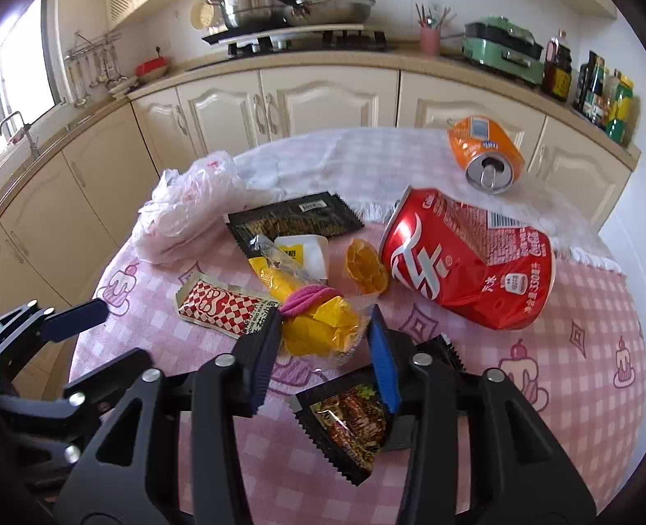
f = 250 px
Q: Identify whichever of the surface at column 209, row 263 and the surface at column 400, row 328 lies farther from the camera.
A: the surface at column 209, row 263
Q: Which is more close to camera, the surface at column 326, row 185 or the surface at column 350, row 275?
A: the surface at column 350, row 275
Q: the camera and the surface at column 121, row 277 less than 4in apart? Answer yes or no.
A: no
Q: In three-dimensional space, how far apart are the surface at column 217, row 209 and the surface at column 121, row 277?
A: about 4.5in
